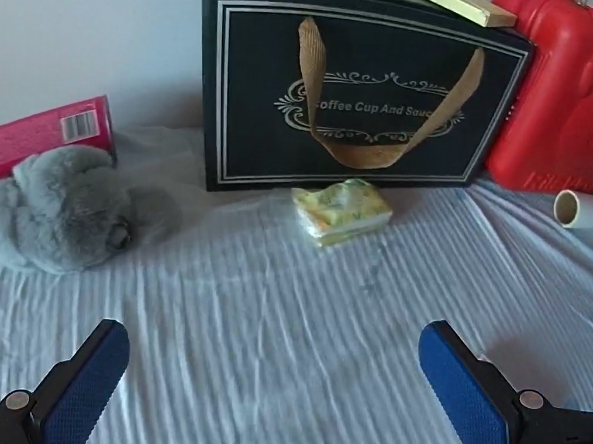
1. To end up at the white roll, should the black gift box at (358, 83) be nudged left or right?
right
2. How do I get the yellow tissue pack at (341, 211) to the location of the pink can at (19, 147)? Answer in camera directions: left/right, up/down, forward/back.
left 28.4 cm, up 5.8 cm, back 3.1 cm
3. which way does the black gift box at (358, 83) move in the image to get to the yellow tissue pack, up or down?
down
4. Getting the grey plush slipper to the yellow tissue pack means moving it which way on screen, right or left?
right
